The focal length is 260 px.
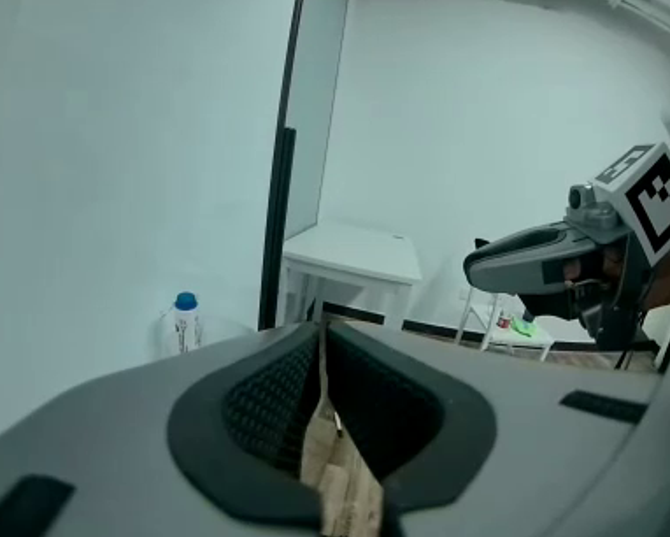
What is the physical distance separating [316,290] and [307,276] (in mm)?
300

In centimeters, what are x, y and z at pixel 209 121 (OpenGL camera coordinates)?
(-10.5, 11.7, -18.0)

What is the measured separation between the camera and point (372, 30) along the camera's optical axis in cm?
137.7

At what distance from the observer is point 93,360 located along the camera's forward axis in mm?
133

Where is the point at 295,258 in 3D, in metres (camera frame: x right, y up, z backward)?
(-0.154, 0.036, -1.040)

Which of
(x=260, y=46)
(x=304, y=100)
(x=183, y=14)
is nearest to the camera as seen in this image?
(x=183, y=14)

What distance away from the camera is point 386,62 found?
1.45 meters

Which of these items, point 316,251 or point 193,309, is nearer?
point 193,309

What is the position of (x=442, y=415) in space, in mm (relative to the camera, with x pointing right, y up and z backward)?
(27, -37, -64)

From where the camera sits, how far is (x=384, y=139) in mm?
1638

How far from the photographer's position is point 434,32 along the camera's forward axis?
1.35 m

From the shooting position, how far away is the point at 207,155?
0.635ft

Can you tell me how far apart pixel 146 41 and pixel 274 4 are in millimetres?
201

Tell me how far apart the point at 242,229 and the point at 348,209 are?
5.206 ft

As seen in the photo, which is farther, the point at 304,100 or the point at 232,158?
the point at 304,100

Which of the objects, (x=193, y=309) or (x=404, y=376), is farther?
(x=193, y=309)

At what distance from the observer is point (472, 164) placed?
5.404ft

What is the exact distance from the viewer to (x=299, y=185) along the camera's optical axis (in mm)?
1290

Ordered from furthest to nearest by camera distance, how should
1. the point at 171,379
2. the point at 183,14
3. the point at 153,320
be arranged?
1. the point at 153,320
2. the point at 183,14
3. the point at 171,379

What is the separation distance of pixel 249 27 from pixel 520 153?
2.09 m

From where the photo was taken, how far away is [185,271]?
8.15 inches

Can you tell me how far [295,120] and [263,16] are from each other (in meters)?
0.92

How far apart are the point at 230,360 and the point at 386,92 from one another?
1931 mm
